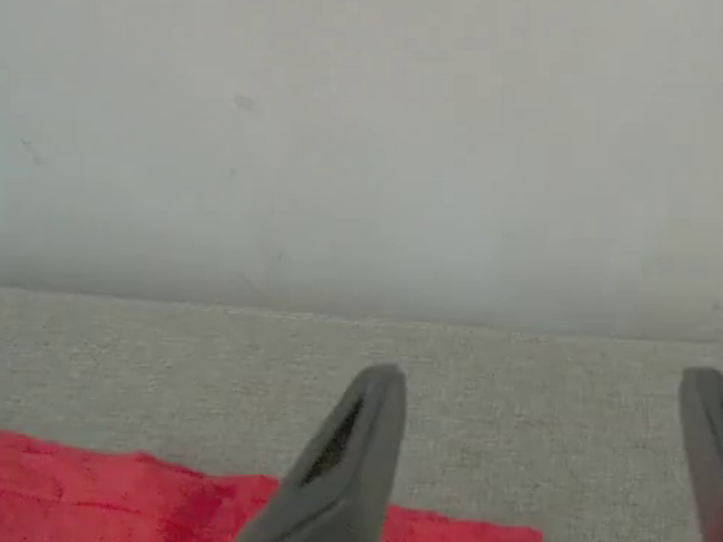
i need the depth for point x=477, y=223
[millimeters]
418 mm
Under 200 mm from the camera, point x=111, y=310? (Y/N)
N
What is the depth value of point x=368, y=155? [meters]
0.398 m
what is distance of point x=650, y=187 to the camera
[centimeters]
36.8 cm
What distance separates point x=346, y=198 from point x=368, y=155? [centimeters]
3.5 cm
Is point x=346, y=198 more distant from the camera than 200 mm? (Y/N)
Y
